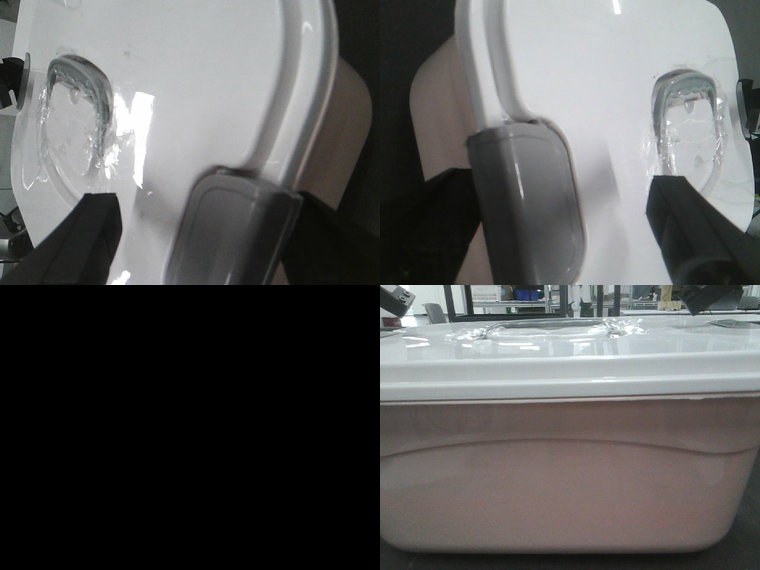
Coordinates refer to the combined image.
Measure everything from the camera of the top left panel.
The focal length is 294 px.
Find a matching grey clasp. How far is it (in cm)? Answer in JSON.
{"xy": [237, 231], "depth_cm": 8.8}
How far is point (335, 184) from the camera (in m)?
0.134
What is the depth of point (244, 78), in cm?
9.2
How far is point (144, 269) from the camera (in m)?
0.125
